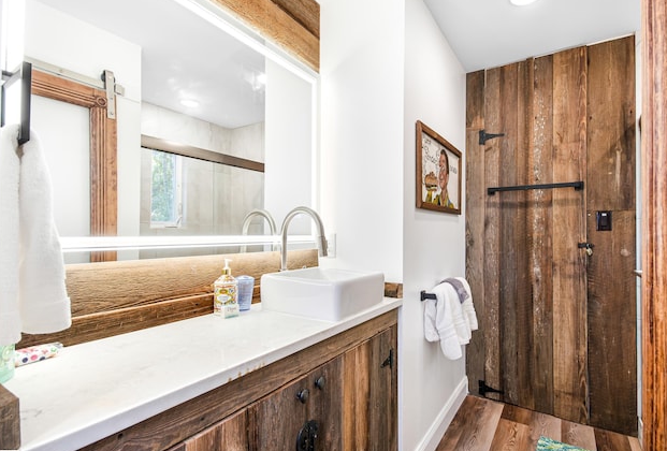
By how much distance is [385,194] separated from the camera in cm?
159

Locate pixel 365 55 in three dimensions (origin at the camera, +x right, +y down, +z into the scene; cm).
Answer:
(16, -84, 168)

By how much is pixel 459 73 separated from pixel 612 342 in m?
1.95

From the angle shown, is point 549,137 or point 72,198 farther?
point 549,137

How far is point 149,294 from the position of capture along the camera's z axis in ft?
3.61

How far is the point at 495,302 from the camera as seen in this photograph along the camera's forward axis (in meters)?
2.35

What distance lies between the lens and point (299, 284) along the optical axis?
48.5 inches

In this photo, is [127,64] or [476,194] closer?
[127,64]

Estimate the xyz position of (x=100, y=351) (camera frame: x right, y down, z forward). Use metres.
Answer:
(-0.58, 0.32, 0.86)

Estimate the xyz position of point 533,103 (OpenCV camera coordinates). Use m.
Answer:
(1.33, -0.81, 2.25)

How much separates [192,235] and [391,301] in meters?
0.86

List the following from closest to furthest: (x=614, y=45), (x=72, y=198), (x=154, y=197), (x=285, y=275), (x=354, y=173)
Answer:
(x=72, y=198) < (x=154, y=197) < (x=285, y=275) < (x=354, y=173) < (x=614, y=45)

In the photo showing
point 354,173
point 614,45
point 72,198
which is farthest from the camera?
point 614,45

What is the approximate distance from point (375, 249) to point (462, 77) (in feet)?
5.25

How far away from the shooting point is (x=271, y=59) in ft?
5.27

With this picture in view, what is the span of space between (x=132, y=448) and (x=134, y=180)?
0.80 m

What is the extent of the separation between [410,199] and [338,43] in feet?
2.99

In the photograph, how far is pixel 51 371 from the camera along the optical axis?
74 centimetres

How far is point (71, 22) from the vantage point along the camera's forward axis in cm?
96

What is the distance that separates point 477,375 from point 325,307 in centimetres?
180

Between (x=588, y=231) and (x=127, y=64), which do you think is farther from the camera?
(x=588, y=231)

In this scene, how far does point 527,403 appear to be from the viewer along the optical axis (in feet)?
7.33

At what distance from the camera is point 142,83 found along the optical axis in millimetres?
1145
